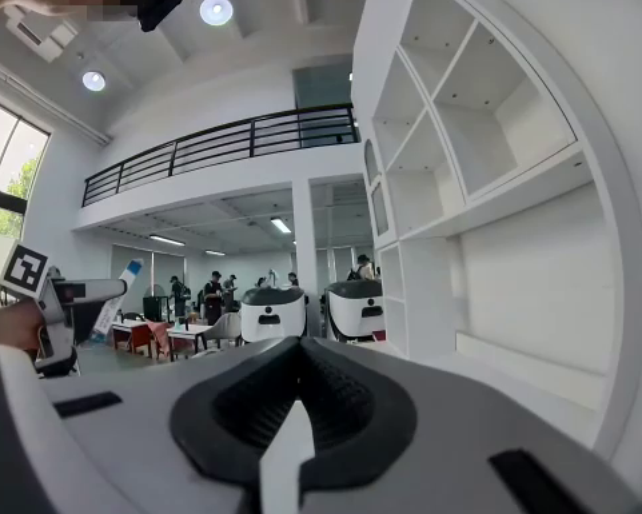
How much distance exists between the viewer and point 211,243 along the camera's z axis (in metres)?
4.567

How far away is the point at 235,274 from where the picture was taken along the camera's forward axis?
4859 mm

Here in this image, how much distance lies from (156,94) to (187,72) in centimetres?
81.5

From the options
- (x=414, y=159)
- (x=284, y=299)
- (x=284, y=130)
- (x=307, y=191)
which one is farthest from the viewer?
(x=284, y=130)

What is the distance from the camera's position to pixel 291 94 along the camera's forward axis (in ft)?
8.991

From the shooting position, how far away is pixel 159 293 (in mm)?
4553

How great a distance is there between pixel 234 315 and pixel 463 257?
82.79 inches

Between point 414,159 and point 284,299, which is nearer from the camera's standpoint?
point 414,159

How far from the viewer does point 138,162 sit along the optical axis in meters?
2.638

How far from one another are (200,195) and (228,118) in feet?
5.032

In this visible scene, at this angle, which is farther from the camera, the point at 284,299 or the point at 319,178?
the point at 319,178

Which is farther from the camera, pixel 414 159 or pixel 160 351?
pixel 160 351

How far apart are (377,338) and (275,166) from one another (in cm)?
220.6

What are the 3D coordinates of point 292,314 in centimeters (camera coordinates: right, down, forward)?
(-21.1, 44.4, 151.2)

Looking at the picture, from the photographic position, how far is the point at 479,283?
28.46 inches

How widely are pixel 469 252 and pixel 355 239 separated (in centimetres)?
412.7

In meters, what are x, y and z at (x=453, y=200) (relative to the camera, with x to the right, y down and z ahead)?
(0.568, -0.229, 0.765)

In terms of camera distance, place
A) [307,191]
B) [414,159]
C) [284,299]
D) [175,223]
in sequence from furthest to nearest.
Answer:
[175,223] → [307,191] → [284,299] → [414,159]

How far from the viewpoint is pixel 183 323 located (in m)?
2.514

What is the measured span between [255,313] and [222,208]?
2380 mm

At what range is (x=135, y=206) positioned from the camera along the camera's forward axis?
2.412 metres

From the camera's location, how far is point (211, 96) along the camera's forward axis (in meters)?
2.710

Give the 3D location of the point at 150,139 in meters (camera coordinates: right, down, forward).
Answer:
(-3.247, -2.220, 2.681)
